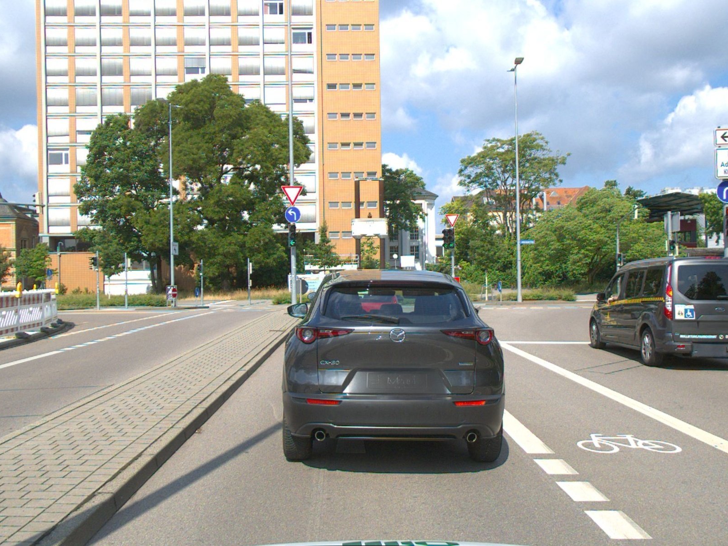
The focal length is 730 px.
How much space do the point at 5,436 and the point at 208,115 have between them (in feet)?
207

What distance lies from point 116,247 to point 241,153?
45.0 feet

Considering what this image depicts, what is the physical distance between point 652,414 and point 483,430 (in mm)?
3550

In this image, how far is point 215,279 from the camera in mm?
77347

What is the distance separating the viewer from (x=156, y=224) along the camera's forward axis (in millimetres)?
62727

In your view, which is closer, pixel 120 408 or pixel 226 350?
pixel 120 408

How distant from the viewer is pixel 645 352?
12876mm

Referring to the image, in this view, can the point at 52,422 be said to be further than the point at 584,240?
No

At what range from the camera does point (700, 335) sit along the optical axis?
1199cm

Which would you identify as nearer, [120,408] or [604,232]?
[120,408]

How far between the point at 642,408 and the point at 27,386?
8114 millimetres

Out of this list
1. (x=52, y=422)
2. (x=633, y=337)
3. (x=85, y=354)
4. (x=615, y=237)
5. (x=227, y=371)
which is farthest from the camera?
(x=615, y=237)

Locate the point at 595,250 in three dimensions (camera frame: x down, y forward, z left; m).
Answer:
(-1.65, 56.43, -17.74)

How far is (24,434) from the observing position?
250 inches

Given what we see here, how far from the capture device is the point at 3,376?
11630mm

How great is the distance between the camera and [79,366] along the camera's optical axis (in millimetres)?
12680

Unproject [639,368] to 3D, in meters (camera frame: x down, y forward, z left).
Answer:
(1.49, 12.09, -4.53)

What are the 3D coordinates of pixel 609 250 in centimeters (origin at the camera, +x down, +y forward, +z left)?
(-165, 5554, -1857)

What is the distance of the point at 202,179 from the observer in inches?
3035

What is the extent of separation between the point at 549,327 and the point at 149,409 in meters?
15.6

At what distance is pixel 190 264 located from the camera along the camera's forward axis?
65337 millimetres

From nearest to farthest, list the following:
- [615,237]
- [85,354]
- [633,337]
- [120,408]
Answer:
[120,408] < [633,337] < [85,354] < [615,237]

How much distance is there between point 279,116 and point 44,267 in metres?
28.0
